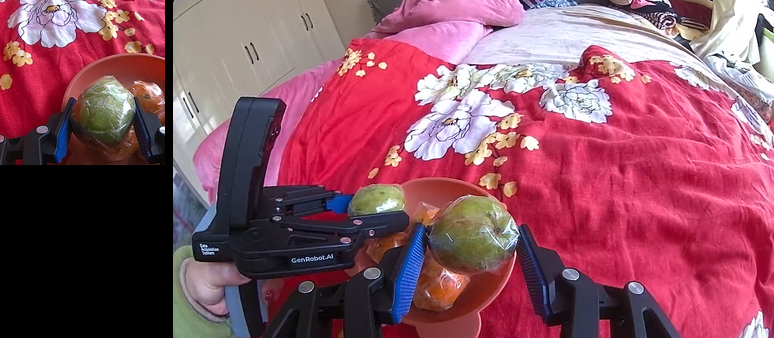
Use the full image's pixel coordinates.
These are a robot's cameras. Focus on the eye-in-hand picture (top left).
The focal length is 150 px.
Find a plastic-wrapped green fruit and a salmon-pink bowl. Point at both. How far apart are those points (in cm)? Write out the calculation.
Plastic-wrapped green fruit: at (103, 112), depth ≈ 8.7 cm
Salmon-pink bowl: at (141, 66), depth ≈ 16.6 cm
Offset across the image ≈ 5.2 cm
Depth offset = 16.6 − 8.7 = 7.9 cm
Distance = √(offset across the image² + depth offset²) = √(5.2² + 7.9²) = 9.5 cm
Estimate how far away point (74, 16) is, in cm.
20.7
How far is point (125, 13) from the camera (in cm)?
21.8
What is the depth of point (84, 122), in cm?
8.5
